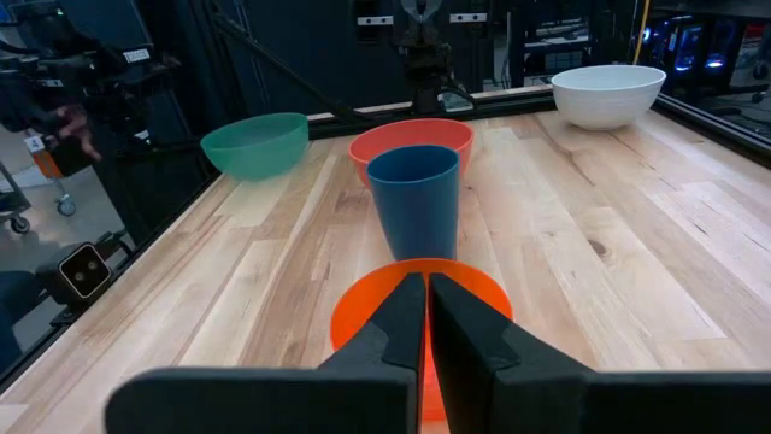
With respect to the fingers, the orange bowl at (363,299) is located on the left.
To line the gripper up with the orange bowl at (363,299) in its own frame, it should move 29 mm left and 101 mm down.
